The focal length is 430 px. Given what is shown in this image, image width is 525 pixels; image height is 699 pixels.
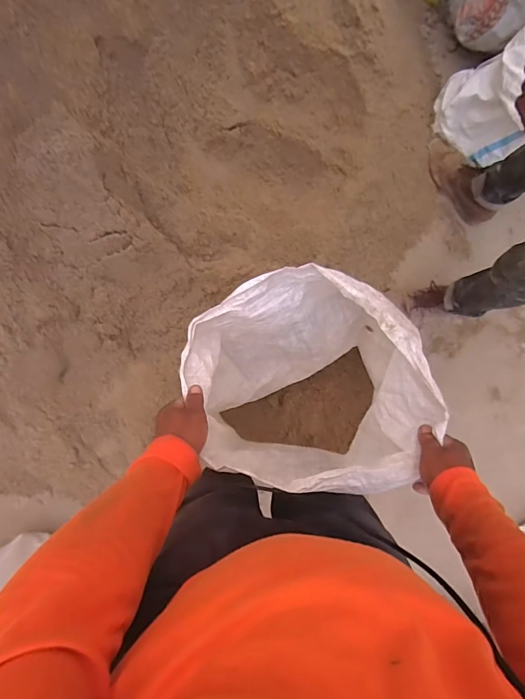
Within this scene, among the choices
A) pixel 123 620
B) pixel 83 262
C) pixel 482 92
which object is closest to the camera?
pixel 123 620

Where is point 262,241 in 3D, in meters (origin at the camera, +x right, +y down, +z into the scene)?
(0.001, -0.281, 1.131)

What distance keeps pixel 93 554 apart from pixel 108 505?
4.9 centimetres

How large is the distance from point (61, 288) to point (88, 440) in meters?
0.42

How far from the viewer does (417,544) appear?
48.94 inches

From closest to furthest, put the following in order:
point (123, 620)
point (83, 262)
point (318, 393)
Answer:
point (123, 620)
point (83, 262)
point (318, 393)

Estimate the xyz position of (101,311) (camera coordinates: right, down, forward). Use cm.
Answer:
(-38.7, -9.2, 104.4)

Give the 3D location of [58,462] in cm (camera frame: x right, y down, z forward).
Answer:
(-53.7, 29.9, 114.3)

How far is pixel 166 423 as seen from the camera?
57.2cm

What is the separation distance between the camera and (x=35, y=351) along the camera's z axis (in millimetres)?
989

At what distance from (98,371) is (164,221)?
1.345ft

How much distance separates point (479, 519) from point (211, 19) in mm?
1153

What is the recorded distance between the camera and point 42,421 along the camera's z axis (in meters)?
1.05

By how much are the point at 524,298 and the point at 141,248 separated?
2.765 feet

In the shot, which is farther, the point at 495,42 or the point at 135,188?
the point at 495,42

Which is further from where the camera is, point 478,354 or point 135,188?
point 478,354

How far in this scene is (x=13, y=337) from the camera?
94.7 cm

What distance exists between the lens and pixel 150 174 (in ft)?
3.36

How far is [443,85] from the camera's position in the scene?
1.30 metres

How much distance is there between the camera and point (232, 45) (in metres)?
1.05

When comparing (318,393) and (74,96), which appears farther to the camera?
(318,393)

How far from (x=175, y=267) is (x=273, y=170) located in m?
0.41

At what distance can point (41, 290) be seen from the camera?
952 mm
